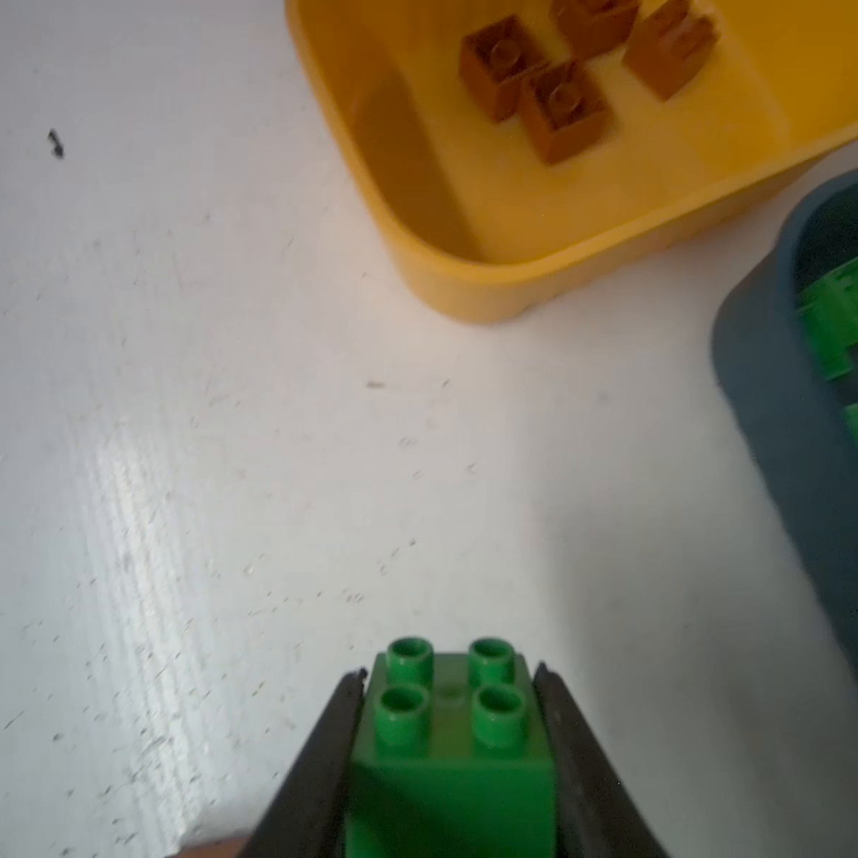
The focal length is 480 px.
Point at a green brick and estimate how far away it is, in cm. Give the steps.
Position in the image: (450, 778)
Opposite edges: (353, 748), (549, 748)
Span in pixels = 549 - 353 = 196 px
True span ≈ 3.0 cm
Depth = focal length * true span / span in pixels = 480 * 3.0 / 196 = 7.3 cm
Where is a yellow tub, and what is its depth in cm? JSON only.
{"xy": [503, 230], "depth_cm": 23.5}
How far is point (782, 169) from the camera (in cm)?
17.7
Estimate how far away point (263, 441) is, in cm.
21.2
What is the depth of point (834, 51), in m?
0.224
